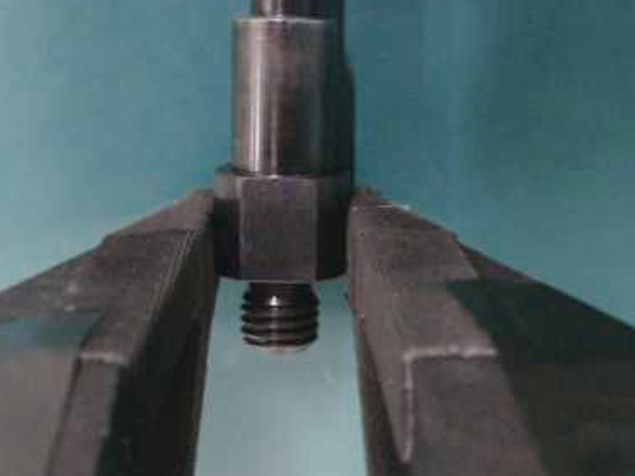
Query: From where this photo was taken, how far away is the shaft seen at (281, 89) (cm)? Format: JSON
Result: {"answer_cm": 16.4}
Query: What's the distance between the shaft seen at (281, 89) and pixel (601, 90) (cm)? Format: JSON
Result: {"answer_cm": 4.9}
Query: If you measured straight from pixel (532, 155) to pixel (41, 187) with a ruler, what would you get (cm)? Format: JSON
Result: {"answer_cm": 7.5}
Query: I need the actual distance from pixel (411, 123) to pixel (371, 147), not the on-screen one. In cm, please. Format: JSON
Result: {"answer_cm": 0.7}
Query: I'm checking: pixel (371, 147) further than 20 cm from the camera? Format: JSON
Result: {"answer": false}
